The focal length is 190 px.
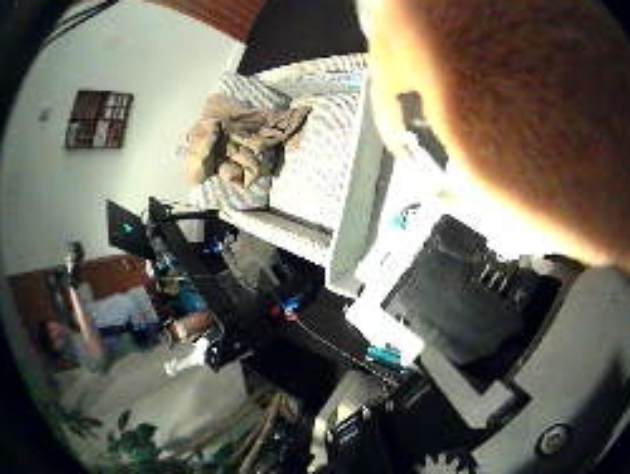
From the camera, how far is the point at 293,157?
86.2cm

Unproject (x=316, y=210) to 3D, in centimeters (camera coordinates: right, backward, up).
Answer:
(0.4, -83.6, 11.7)

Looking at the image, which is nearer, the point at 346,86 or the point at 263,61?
the point at 346,86

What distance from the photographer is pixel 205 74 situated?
144.9 cm

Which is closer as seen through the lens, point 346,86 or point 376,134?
point 376,134

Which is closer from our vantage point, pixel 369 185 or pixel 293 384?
pixel 369 185

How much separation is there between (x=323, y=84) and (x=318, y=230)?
2.087ft

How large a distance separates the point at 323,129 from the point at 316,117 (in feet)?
0.276

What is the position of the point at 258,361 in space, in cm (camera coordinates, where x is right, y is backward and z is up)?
(-44.0, -125.6, -93.0)

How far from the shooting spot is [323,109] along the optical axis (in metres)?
0.745

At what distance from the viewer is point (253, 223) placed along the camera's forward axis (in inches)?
33.63

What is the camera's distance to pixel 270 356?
1334 millimetres

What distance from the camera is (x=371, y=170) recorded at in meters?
0.300

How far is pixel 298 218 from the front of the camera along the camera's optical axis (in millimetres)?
893

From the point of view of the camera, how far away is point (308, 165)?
82.2 cm

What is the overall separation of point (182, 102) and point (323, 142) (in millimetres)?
1822

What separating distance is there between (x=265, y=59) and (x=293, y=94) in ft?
4.400

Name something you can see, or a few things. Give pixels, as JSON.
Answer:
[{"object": "brown furry plush toy", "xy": [522, 86]}]
